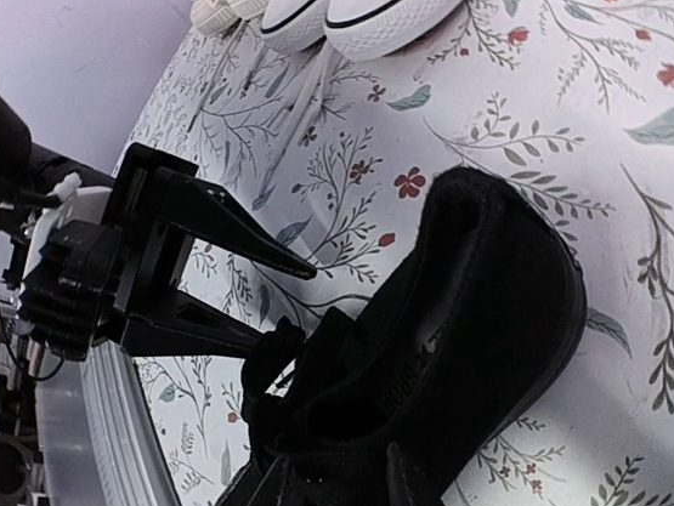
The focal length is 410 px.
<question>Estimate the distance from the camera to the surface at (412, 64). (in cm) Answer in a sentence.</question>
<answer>Along the camera's viewing axis, the surface at (412, 64) is 21.3 cm out.</answer>
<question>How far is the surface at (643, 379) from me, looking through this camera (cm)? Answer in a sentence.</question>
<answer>The scene depth at the surface at (643, 379) is 10.5 cm.</answer>
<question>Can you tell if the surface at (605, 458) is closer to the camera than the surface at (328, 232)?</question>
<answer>yes</answer>
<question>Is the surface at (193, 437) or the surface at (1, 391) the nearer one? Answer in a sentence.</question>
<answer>Of the surface at (1, 391) and the surface at (193, 437), the one nearer the lens is the surface at (193, 437).</answer>
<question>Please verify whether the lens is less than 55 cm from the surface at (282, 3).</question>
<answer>yes</answer>
